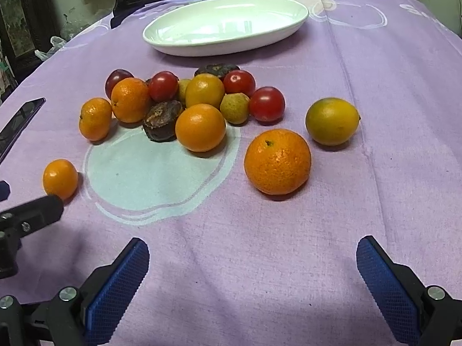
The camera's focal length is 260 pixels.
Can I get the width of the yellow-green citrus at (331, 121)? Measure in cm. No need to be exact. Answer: 4cm
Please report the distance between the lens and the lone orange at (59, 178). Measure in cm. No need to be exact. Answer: 17cm
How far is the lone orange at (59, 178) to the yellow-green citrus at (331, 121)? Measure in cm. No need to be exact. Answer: 22cm
